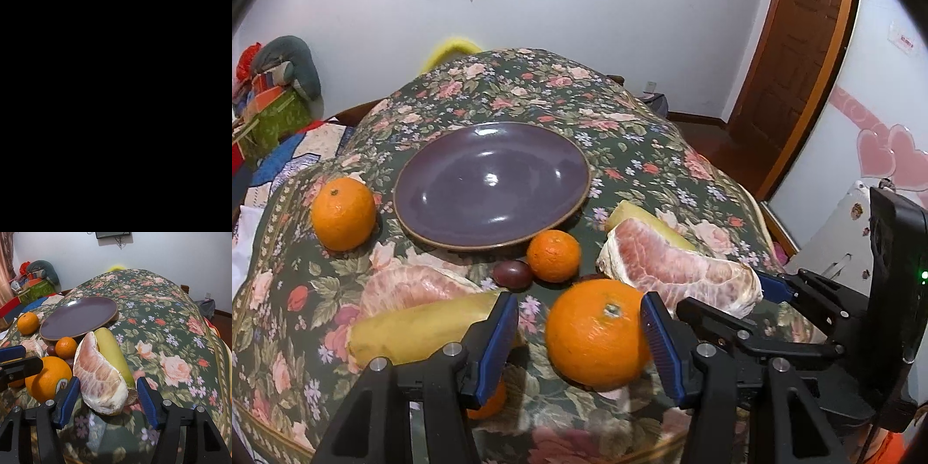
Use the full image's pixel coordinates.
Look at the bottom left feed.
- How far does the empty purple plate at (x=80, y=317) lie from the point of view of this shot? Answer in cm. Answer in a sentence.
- The distance between the lens and the empty purple plate at (x=80, y=317) is 27.6 cm.
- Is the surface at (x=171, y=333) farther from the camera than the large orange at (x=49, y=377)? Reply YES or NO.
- YES
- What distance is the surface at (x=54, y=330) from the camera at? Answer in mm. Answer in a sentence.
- The camera sees the surface at (x=54, y=330) at a depth of 247 mm.
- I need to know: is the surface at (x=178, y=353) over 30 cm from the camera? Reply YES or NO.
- NO
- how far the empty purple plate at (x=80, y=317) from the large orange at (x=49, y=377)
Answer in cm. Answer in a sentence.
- In the real scene, the empty purple plate at (x=80, y=317) and the large orange at (x=49, y=377) are separated by 19.9 cm, point to point.
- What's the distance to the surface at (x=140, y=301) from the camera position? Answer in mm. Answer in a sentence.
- The range from the camera to the surface at (x=140, y=301) is 299 mm.
